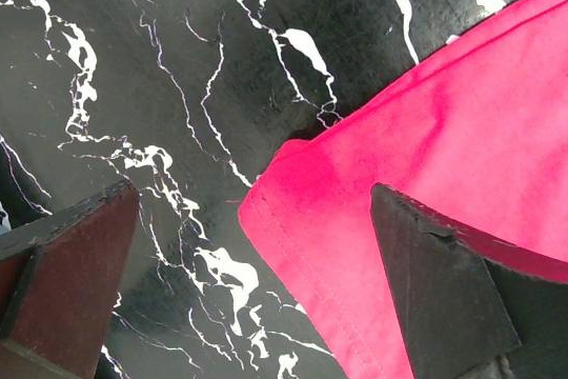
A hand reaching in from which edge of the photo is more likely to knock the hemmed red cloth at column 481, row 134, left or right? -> Right
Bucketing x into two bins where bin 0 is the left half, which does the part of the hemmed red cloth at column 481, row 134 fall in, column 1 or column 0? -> Column 1
